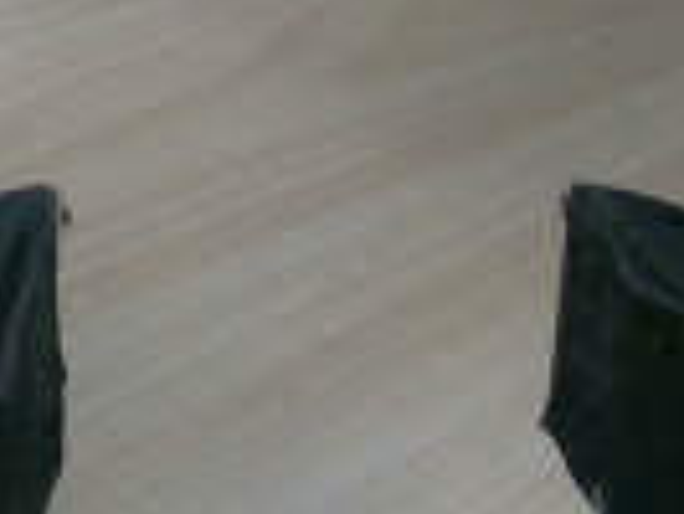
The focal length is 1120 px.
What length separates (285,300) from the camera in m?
0.186

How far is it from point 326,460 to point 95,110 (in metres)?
0.091

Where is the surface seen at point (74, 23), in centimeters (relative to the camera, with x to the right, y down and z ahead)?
(-5.9, -5.1, 23.8)

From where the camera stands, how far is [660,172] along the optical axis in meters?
0.228

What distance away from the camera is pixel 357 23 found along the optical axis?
25.3 cm

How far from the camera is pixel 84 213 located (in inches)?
7.63

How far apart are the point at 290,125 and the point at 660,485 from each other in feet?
0.474

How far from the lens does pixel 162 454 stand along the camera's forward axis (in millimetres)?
159

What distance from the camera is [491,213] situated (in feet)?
0.691

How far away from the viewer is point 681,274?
0.287 feet

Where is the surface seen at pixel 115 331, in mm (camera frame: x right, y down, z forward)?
(-36, 12, 175)

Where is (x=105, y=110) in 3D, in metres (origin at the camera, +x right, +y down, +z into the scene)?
(-0.047, -0.029, 0.216)

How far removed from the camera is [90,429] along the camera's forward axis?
16.0 centimetres

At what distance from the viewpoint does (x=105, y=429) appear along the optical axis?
0.161 metres
